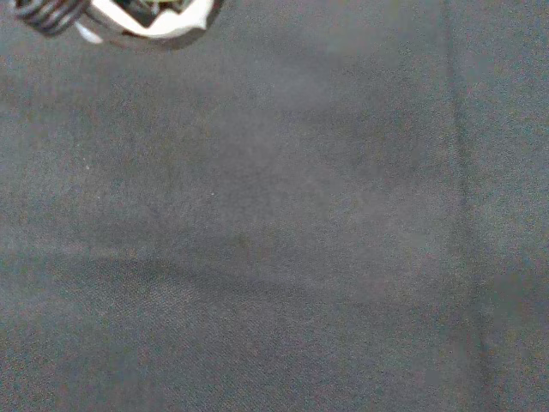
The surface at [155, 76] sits 10 inches from the camera.
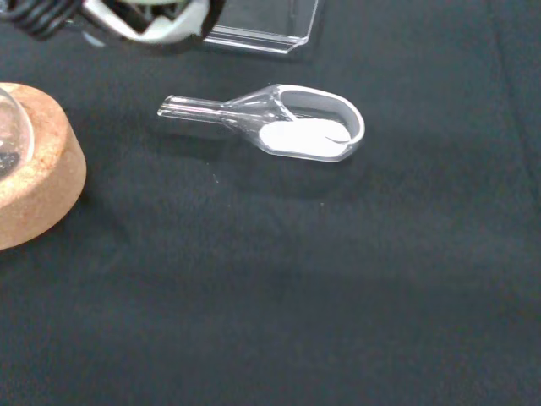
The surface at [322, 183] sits 10 inches from the camera.
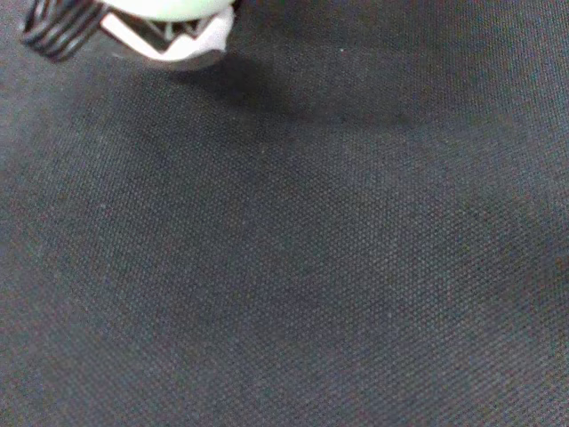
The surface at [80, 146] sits 4 inches from the camera.
